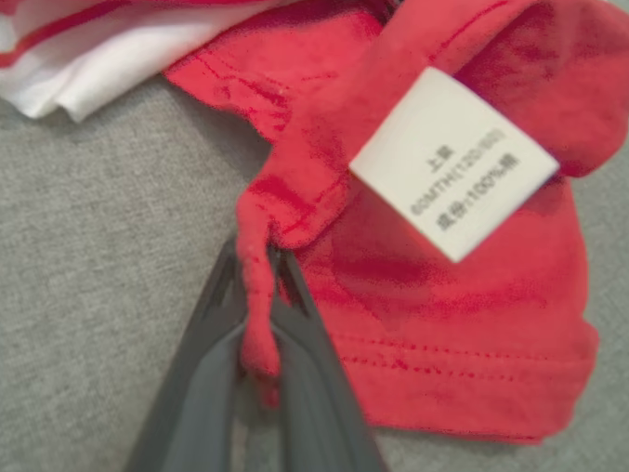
Comparing how far point (151, 301) and point (538, 71) are from the camera, the farther is point (538, 71).
Measured from the camera, point (504, 166) is 0.09m away.
From where the picture was taken, point (39, 317) is about 0.08m away.
The estimated depth of point (17, 97) from the camera is 0.10m.
From the lens, point (13, 94) is about 0.10m away.
Looking through the camera, point (274, 283) is about 0.09m away.
